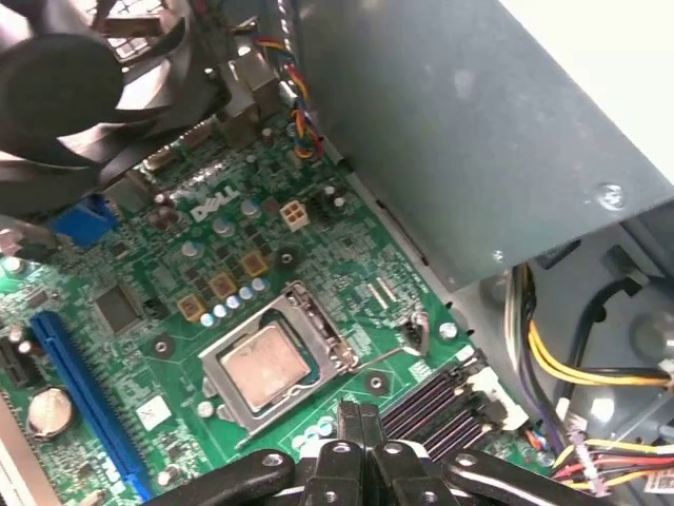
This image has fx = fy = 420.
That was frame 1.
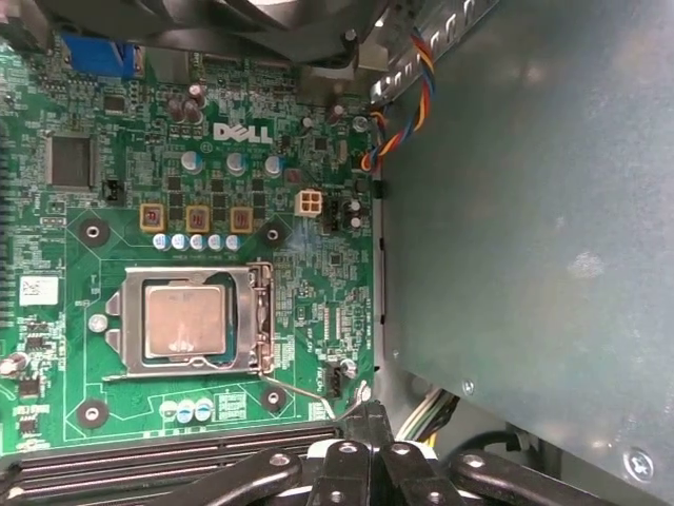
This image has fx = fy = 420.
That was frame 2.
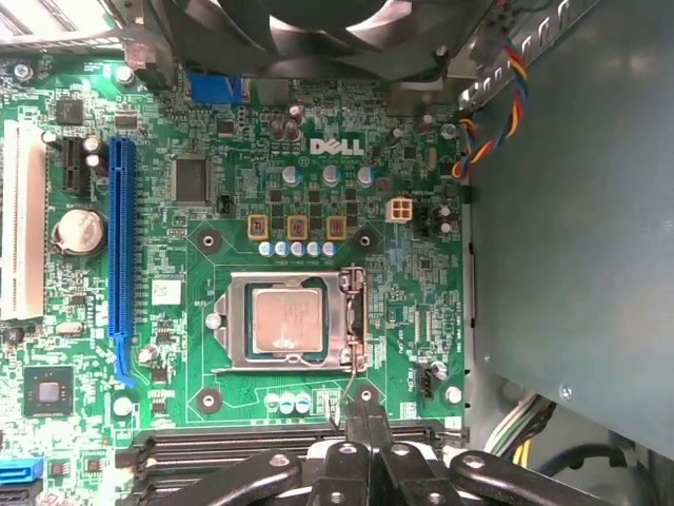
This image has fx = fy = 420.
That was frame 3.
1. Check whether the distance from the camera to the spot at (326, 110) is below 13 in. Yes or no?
yes
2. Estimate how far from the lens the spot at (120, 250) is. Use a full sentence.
The distance between the lens and the spot at (120, 250) is 7.2 in.
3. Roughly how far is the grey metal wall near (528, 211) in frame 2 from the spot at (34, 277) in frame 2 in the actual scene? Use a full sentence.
The direct distance between the grey metal wall near (528, 211) in frame 2 and the spot at (34, 277) in frame 2 works out to 7.2 in.
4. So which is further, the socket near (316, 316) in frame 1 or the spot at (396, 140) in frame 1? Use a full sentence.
From the camera's viewpoint, the farther of the socket near (316, 316) in frame 1 and the spot at (396, 140) in frame 1 is the socket near (316, 316) in frame 1.
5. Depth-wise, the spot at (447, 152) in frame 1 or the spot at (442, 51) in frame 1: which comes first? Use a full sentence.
Comparing how far the spot at (447, 152) in frame 1 and the spot at (442, 51) in frame 1 are from the camera, the nearer is the spot at (442, 51) in frame 1.
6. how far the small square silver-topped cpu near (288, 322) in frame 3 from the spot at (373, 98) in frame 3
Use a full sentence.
The distance from the small square silver-topped cpu near (288, 322) in frame 3 to the spot at (373, 98) in frame 3 is 4.6 in.
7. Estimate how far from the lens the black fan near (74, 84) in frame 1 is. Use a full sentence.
The estimated depth of the black fan near (74, 84) in frame 1 from the camera is 4.8 in.
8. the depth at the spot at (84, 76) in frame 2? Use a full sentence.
Looking through the camera, the spot at (84, 76) in frame 2 is about 6.7 in away.
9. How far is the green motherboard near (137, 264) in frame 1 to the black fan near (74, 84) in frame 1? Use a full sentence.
A string stretched from the green motherboard near (137, 264) in frame 1 to the black fan near (74, 84) in frame 1 would measure 4.2 in.
